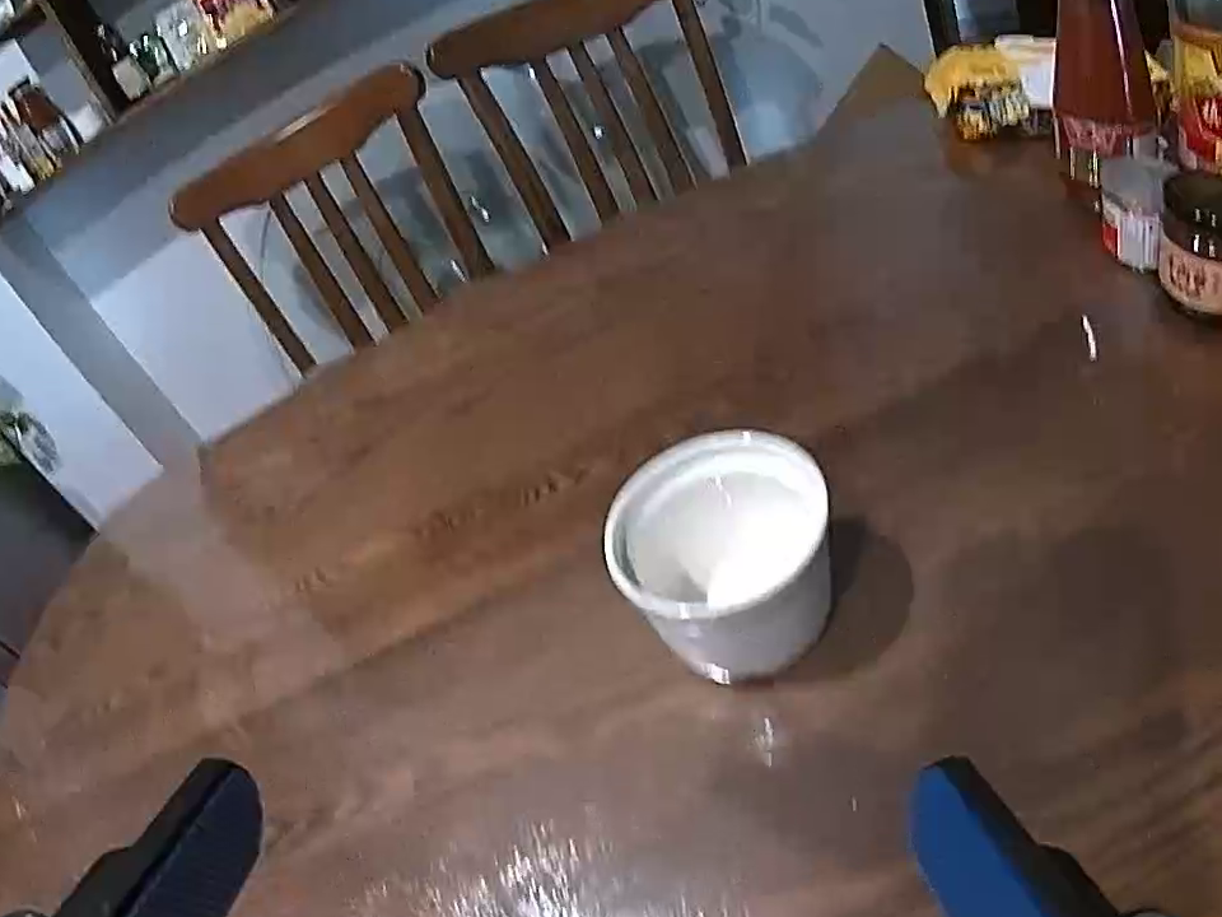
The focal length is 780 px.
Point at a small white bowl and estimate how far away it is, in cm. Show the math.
Pixel: (721, 530)
Opposite edges: (715, 435), (720, 682)
Size in the image = √((720 − 715)² + (682 − 435)²) = 247 px
Physical size ≈ 9.8 cm
Distance = focal length × physical size ÷ size in the image = 780 × 9.8 ÷ 247 = 30.9 cm
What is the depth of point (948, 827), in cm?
9.6
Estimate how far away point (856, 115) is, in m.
1.338
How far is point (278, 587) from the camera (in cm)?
46.1
